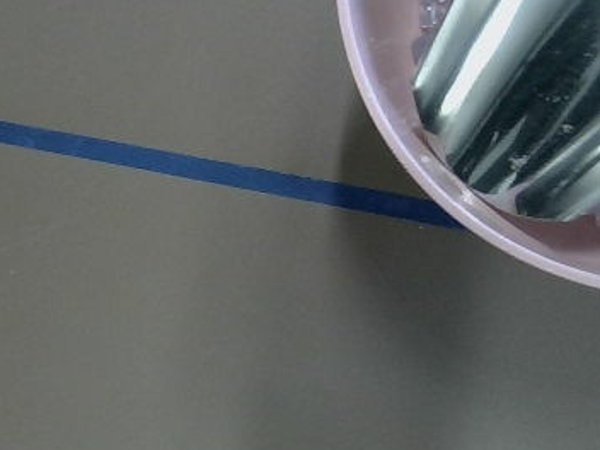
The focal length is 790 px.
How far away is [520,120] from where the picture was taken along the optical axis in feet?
0.855

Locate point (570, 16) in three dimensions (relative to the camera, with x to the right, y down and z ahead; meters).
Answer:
(0.085, -0.066, 0.249)

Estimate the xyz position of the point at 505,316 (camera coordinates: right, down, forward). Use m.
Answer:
(0.084, 0.038, 0.320)

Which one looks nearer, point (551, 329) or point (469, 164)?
point (469, 164)

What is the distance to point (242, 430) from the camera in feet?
1.115

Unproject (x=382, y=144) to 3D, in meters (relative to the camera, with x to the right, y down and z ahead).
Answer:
(0.035, -0.034, 0.335)

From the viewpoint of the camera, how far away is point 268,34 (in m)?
0.347

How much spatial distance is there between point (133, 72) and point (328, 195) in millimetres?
105

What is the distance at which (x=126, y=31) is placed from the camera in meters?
0.361

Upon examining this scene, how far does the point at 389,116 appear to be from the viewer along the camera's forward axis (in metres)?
0.243

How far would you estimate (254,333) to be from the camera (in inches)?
13.44

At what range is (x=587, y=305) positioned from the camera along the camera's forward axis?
1.031ft

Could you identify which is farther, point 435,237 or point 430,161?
point 435,237

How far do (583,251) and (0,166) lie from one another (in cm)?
25.9

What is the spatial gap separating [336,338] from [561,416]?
0.097 metres

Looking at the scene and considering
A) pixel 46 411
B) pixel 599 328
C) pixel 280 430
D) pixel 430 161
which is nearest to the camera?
pixel 430 161

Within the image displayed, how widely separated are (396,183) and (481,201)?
7.3 centimetres

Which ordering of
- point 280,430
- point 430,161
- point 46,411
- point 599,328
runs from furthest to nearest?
point 46,411
point 280,430
point 599,328
point 430,161

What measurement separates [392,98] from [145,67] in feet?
0.477

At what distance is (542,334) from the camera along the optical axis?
0.317 meters

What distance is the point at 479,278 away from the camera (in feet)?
1.062

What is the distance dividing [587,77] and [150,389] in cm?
22.1
